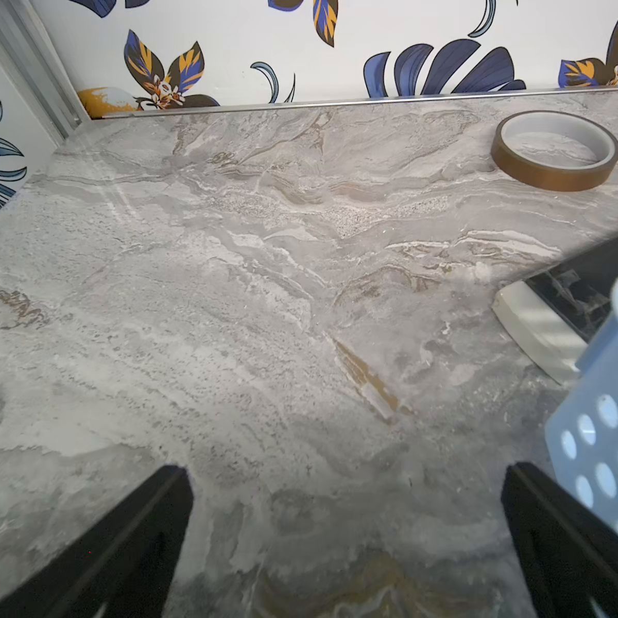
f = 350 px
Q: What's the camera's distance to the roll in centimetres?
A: roughly 26.3cm
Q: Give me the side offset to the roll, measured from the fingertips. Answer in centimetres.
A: right by 15.0cm
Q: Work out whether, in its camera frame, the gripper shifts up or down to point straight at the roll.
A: up
